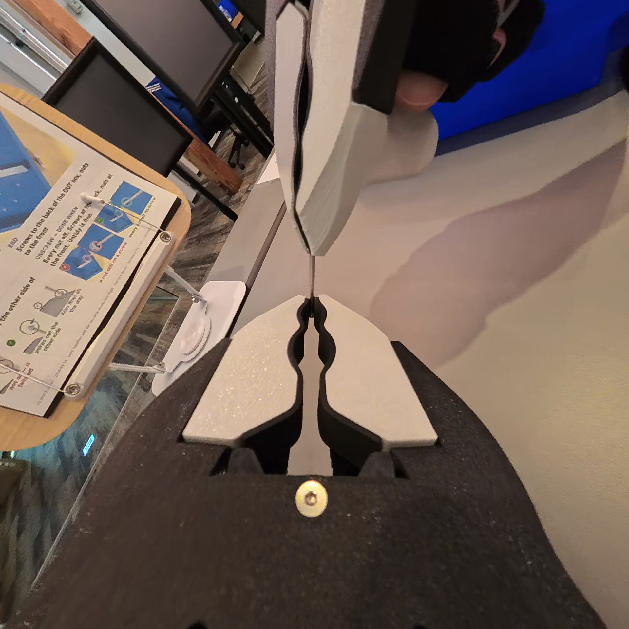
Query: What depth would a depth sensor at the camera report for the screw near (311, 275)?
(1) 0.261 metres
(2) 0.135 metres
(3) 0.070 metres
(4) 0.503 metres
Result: (2) 0.135 metres
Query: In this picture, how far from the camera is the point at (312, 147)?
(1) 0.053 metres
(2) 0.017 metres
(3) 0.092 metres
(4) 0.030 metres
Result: (3) 0.092 metres
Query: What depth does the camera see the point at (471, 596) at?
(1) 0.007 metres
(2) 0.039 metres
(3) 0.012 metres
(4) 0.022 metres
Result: (2) 0.039 metres
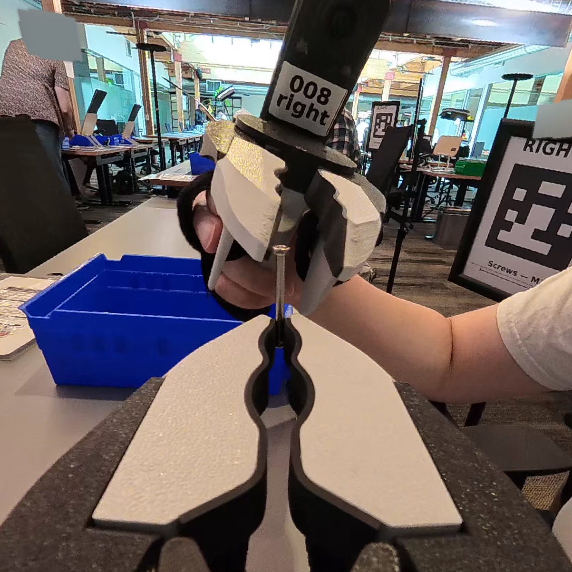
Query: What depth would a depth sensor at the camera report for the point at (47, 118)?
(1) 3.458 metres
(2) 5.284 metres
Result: (1) 3.458 metres
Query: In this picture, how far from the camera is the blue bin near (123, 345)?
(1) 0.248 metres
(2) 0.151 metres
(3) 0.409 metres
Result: (3) 0.409 metres
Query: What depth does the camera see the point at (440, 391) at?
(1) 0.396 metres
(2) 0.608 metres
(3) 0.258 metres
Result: (1) 0.396 metres
